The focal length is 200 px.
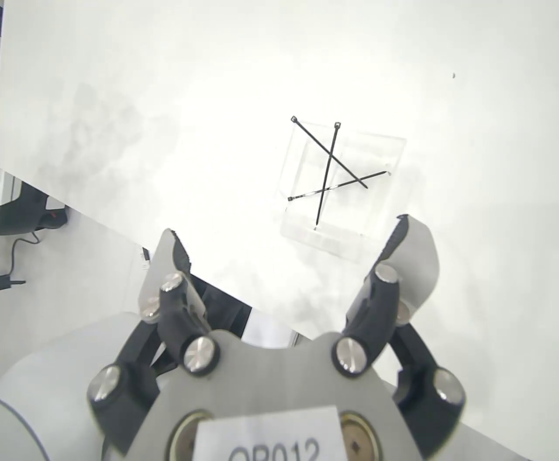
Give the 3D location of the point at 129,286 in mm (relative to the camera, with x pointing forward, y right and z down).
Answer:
(1128, -959, 409)

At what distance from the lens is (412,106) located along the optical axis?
18.5 cm

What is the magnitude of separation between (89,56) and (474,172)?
54.4 cm

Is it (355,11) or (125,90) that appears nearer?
(355,11)

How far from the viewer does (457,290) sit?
176mm

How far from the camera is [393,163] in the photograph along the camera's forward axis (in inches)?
7.52

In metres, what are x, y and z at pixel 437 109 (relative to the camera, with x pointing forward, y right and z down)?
(0.179, 0.132, -0.098)

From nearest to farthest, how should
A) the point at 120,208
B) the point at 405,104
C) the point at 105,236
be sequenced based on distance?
the point at 405,104 → the point at 120,208 → the point at 105,236

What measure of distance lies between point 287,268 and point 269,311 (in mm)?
59

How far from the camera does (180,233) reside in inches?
10.93

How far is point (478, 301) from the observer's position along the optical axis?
171 millimetres

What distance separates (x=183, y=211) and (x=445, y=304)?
1.068ft

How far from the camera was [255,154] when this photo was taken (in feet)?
0.789

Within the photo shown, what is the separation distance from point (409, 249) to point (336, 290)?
14.5cm

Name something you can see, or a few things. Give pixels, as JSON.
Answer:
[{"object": "cable", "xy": [13, 257]}, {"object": "shallow clear tray", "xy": [392, 144]}]

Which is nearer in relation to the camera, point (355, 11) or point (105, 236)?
point (355, 11)

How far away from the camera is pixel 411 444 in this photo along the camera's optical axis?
45mm

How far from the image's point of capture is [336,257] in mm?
210
